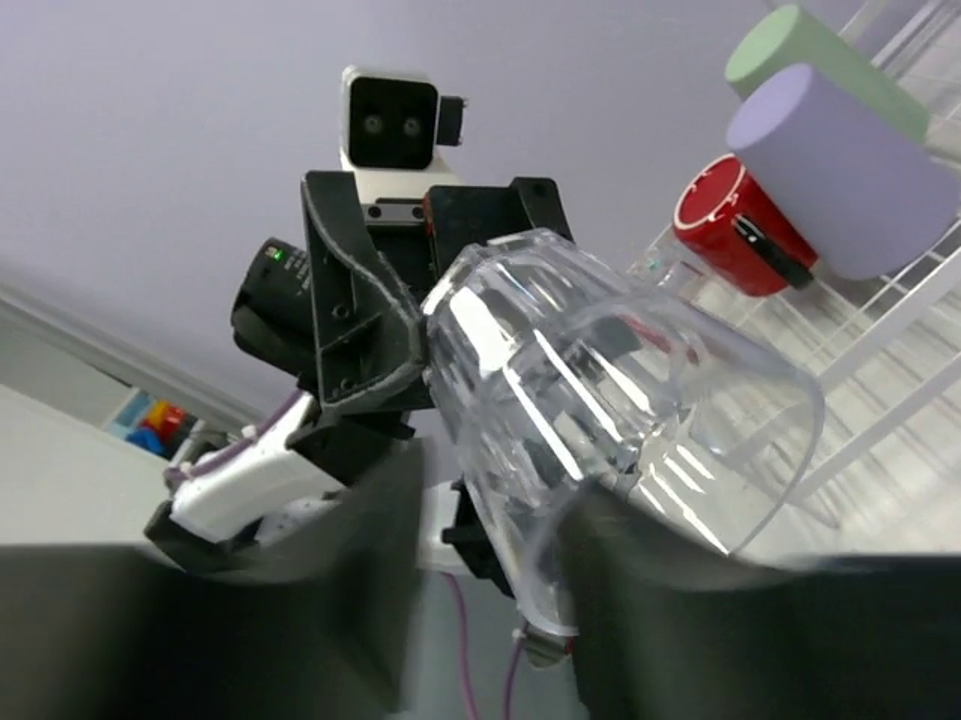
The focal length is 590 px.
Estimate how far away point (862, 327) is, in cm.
42.1
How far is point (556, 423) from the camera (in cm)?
13.0
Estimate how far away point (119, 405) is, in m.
2.77
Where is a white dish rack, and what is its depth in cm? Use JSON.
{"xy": [879, 341], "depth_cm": 29.0}
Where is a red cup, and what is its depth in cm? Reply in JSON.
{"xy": [726, 218], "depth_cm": 42.0}
